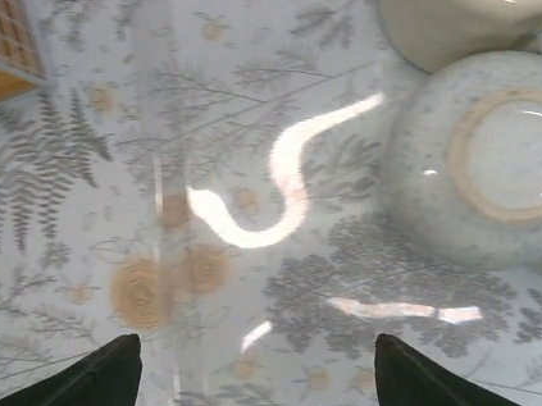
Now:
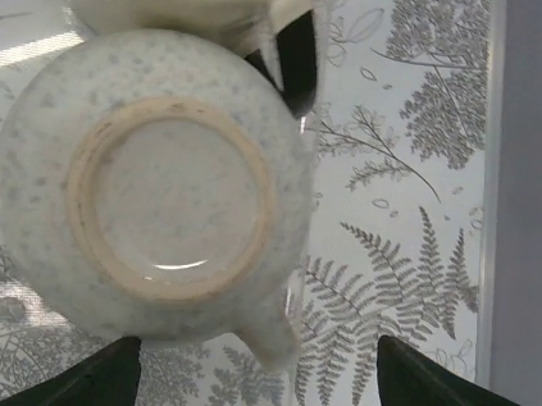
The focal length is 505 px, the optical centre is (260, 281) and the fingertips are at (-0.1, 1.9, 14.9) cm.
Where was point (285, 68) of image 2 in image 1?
out of view
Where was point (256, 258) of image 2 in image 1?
out of view
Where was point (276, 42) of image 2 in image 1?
out of view
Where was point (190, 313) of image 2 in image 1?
[531, 231]
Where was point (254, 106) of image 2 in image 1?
out of view
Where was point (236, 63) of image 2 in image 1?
out of view
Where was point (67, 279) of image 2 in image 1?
[445, 217]
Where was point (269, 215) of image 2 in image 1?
out of view
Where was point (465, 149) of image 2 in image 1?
out of view
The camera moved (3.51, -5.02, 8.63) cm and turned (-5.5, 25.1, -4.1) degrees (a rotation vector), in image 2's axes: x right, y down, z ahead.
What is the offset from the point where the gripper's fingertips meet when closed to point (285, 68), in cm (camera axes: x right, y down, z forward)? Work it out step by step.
Same point in image 1: out of view, so can't triangulate
Depth by eye ≈ 15.0 cm
Right of the camera = (x - centre x) × depth / focal length = (285 - 260) × 15.0 / 505 = 0.7 cm
Down from the camera = (y - centre y) × depth / focal length = (68 - 281) × 15.0 / 505 = -6.3 cm
From the fingertips = (right, down, depth) - fingertips = (0.7, -6.3, 15.0) - (-0.1, 1.9, 14.9) = (0.8, -8.2, 0.1) cm
Between the fingers? no
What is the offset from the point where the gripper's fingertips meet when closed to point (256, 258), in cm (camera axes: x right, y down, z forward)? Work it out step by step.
Same point in image 1: out of view, so can't triangulate
Depth by eye ≈ 13.8 cm
Right of the camera = (x - centre x) × depth / focal length = (256 - 260) × 13.8 / 505 = -0.1 cm
Down from the camera = (y - centre y) × depth / focal length = (258 - 281) × 13.8 / 505 = -0.6 cm
From the fingertips = (right, down, depth) - fingertips = (-0.1, -0.6, 13.8) - (-0.1, 1.9, 14.9) = (0.0, -2.5, -1.1) cm
Between the fingers? no
